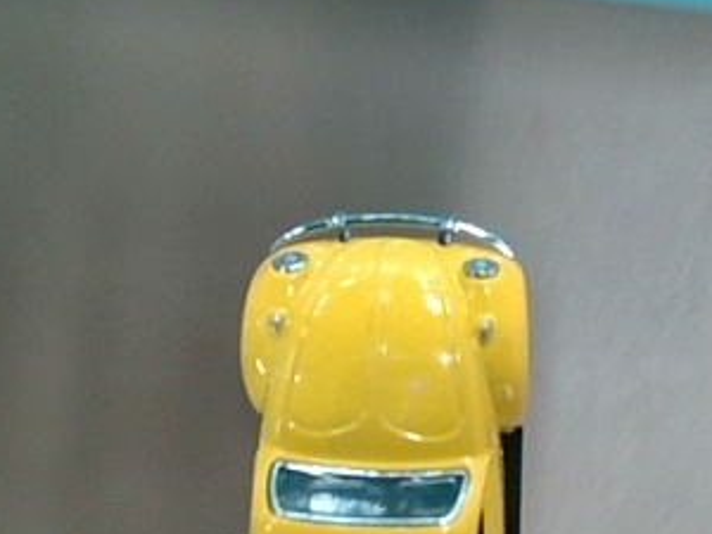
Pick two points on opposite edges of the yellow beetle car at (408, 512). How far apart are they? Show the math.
True size ≈ 4.0 cm
Edges: (251, 512), (503, 513)
Size in the image = √((503 - 251)² + (513 - 512)²) = 252 px
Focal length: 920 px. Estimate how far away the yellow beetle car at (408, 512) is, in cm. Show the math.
Distance = focal length × true size / size in the image = 920 × 4.0 / 252 = 14.6 cm
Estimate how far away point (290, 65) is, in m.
0.281
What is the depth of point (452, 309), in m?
0.149
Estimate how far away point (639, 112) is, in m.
0.275
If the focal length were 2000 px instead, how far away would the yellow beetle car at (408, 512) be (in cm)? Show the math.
Distance = focal length × true size / size in the image = 2000 × 4.0 / 252 = 31.7 cm
